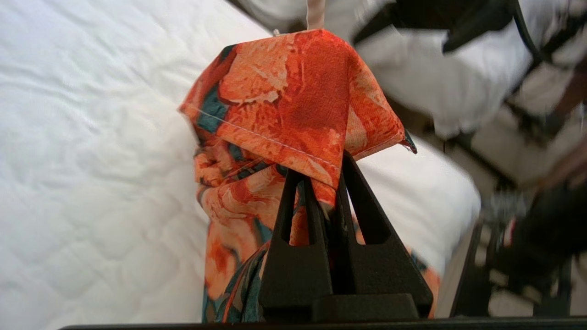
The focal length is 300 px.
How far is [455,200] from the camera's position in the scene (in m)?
0.565

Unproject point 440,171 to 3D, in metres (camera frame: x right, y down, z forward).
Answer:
(0.293, 0.004, 0.591)

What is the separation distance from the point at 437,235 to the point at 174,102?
0.524 meters

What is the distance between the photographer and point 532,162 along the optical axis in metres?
1.427

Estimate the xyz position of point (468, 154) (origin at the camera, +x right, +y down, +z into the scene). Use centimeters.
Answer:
(81.9, -7.2, 138.8)

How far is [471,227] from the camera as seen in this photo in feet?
1.861

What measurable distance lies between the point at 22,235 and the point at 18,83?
0.266 m

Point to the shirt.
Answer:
[294,91]

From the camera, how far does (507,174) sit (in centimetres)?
131.6

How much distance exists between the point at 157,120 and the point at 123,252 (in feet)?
0.737

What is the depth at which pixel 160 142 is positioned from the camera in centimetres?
48.9

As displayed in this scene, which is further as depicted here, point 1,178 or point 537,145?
point 537,145

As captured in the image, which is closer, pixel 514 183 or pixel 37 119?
pixel 37 119

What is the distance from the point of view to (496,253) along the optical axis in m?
0.500

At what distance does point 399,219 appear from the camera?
0.508 metres

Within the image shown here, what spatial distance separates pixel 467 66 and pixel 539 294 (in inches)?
26.74

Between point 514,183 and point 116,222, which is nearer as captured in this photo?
point 116,222

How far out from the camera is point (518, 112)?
1549mm
